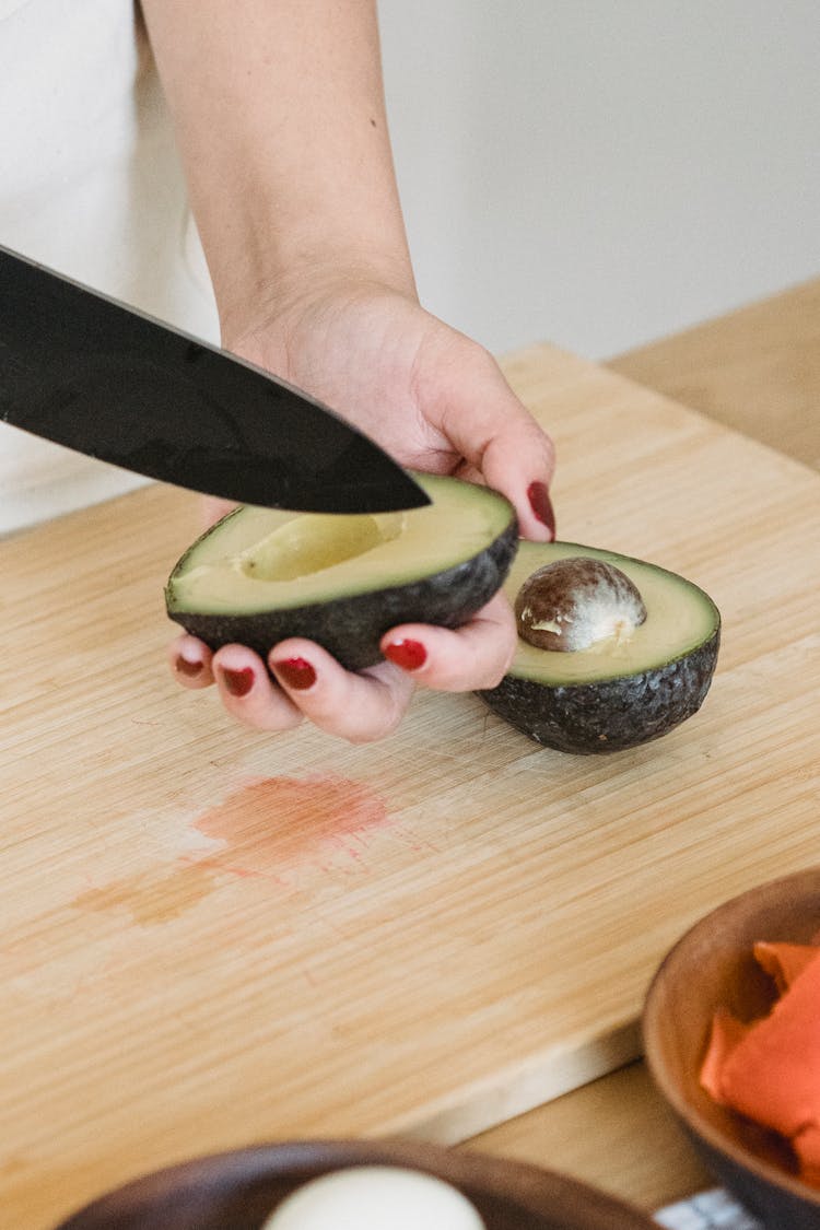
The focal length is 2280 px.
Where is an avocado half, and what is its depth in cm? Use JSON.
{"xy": [344, 572], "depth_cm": 65.4}
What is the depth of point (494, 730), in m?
0.735
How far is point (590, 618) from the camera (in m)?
0.693
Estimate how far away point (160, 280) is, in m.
0.914
